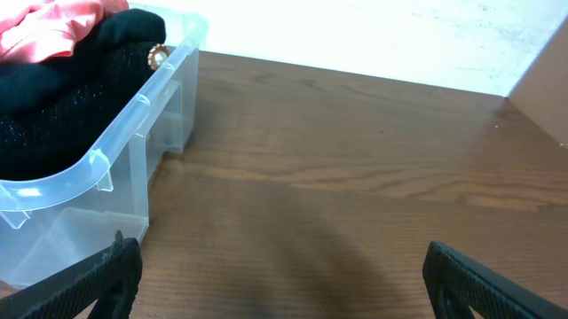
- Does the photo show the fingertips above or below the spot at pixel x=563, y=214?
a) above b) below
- b
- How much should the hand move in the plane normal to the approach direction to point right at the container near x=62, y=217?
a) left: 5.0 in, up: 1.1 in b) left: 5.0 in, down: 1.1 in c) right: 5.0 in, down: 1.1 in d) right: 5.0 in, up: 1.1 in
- b
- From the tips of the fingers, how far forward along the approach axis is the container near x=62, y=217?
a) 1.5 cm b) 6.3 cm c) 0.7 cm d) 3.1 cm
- b
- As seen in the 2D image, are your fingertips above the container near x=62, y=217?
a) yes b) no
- b
